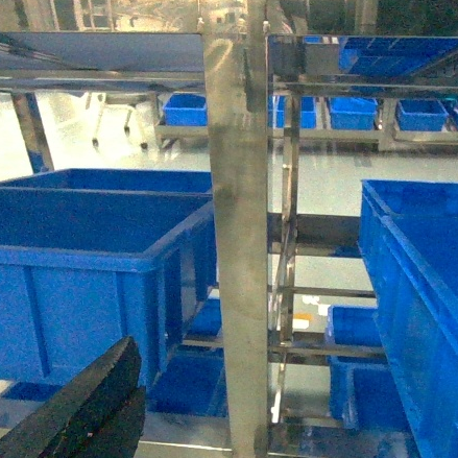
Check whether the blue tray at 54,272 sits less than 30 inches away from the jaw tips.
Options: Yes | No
Yes
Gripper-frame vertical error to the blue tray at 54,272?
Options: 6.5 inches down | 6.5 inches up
6.5 inches down
